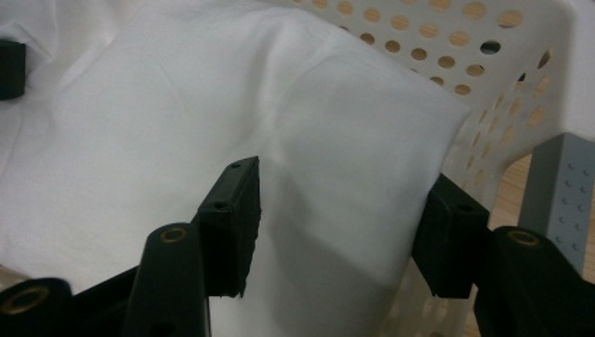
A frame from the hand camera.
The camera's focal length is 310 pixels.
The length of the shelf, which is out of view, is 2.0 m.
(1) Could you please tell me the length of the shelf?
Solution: The shelf is 2.0 m long.
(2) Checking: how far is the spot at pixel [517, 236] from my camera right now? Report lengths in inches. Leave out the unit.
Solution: 2.7
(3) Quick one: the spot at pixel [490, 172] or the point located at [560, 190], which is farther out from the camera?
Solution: spot at pixel [490, 172]
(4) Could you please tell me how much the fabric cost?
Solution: Sorry, the photo can't show that.
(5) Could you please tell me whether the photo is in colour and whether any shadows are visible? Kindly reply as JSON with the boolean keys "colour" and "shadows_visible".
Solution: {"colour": true, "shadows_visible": true}
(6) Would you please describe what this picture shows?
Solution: Black gripper fingers are positioned over a white cloth in a pale plastic basket with round holes, with a grey studded block to the right.
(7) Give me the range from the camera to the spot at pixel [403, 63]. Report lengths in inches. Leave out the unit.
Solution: 7.0
